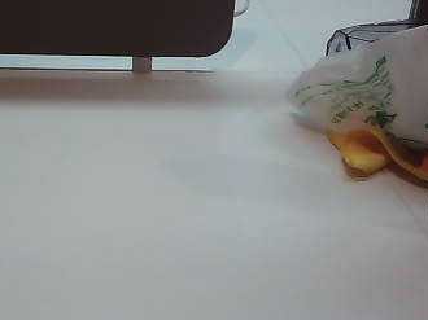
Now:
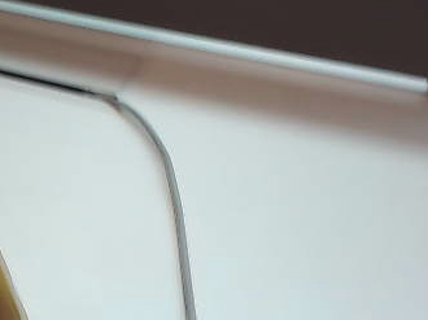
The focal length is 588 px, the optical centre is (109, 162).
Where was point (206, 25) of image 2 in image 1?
out of view
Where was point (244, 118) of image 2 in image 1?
out of view
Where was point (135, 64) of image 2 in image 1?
out of view
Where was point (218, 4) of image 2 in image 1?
out of view
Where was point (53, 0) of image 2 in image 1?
out of view
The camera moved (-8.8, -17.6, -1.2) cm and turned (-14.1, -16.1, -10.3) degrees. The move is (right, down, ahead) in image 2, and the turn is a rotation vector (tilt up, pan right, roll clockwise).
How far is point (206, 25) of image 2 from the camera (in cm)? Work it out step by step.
Same point in image 1: out of view, so can't triangulate
Estimated depth ≈ 63.9 cm
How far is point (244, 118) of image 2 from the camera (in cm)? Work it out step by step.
Same point in image 1: out of view, so can't triangulate
Estimated depth ≈ 60.5 cm
